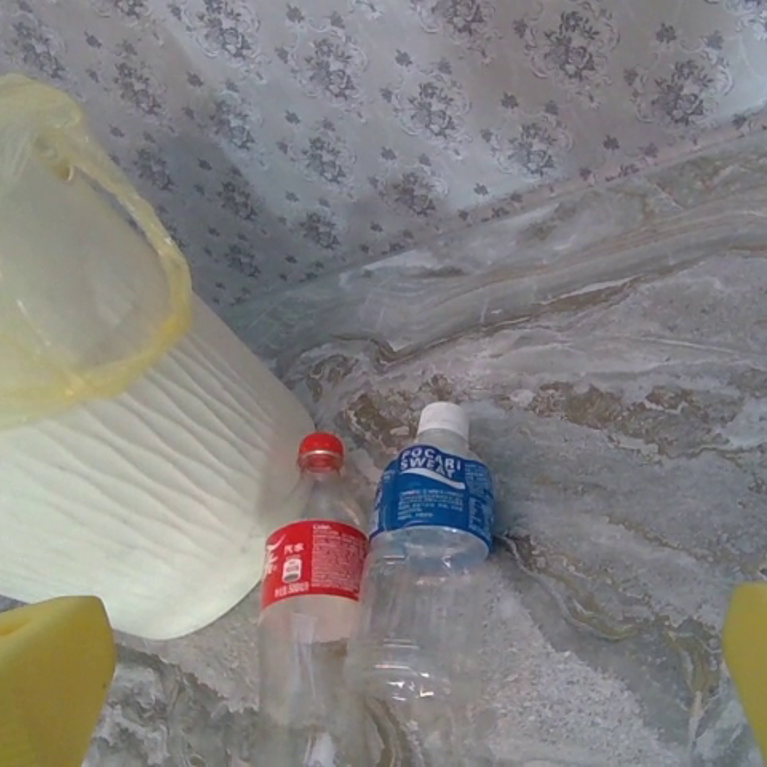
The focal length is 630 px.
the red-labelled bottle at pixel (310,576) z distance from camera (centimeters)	33
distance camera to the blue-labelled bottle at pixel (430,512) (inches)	12
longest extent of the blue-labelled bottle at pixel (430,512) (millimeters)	171
